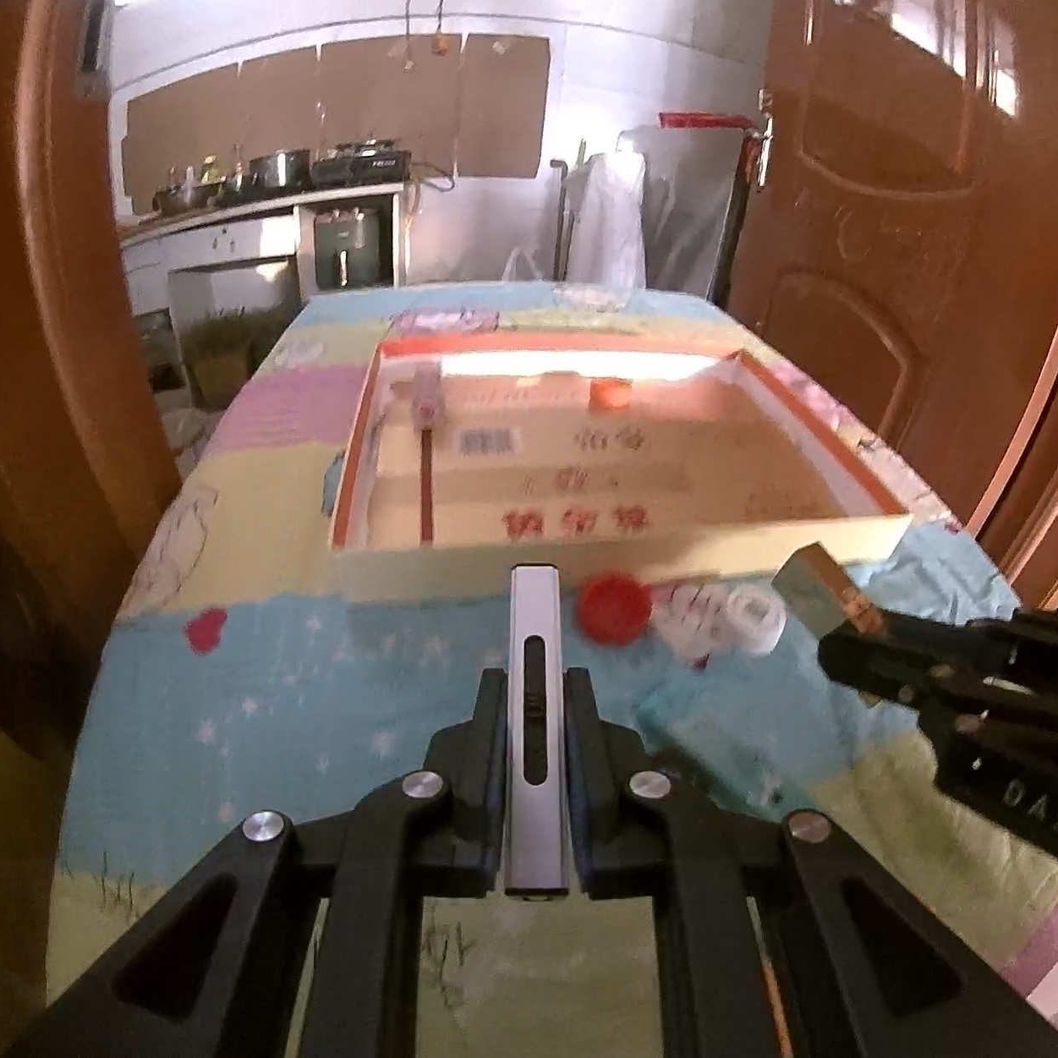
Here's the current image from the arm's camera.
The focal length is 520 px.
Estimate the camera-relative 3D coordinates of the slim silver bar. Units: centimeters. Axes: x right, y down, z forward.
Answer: (0.0, 4.4, 8.5)
